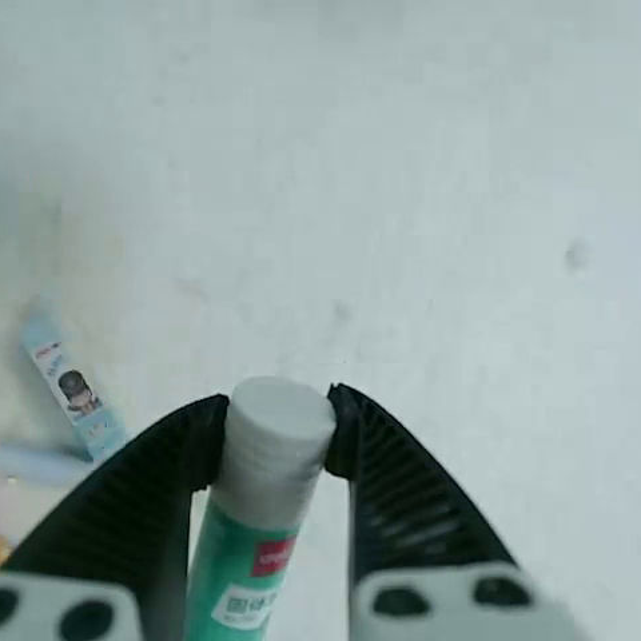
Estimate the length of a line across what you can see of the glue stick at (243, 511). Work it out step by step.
True size ≈ 2.0 cm
Opposite edges: (208, 504), (300, 524)
Size in pixels = √((300 - 208)² + (524 - 504)²) = 94 px
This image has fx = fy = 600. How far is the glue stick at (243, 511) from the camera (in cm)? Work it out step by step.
Depth = focal length · true size / size in pixels = 600 · 2.0 / 94 = 12.8 cm
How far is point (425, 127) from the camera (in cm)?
28.6
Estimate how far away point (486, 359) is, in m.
0.283
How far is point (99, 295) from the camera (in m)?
0.247
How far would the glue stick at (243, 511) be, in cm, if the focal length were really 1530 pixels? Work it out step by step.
Depth = focal length · true size / size in pixels = 1530 · 2.0 / 94 = 32.6 cm
